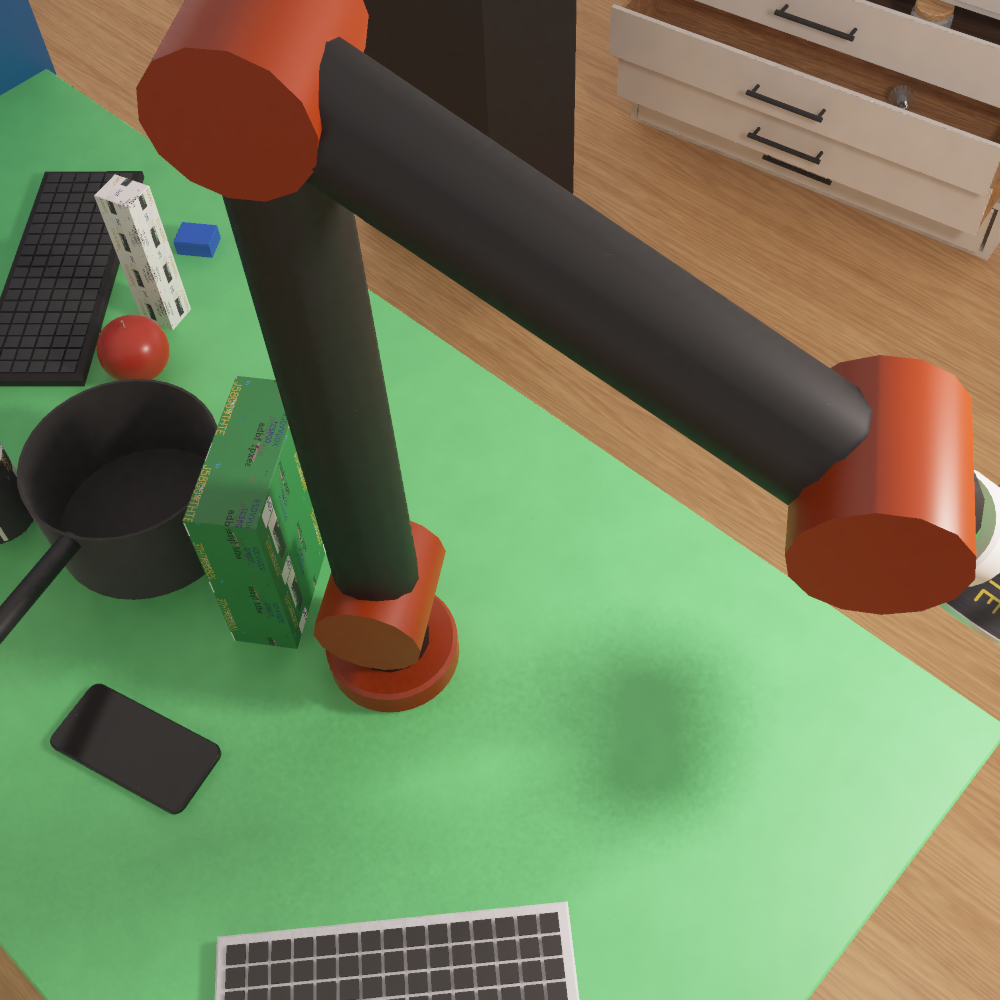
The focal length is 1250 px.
Is the distance from the camera to the box at pixel (143,250) smaller than the distance from the camera to pixel (284,959)? (yes/no)
No.
what depth is the block at pixel (197,239) at
Give it in cm.
155
Estimate the camera's range to the pot at pixel (114,489). Give it in cm.
135
Pixel (130,358): more than 300 centimeters from the lens or not? (yes/no)
No.
Estimate depth: pixel (885,855). Give it in cm.
110
The keyboard at pixel (58,284) is less than 90 centimeters from camera, true? (yes/no)
No.
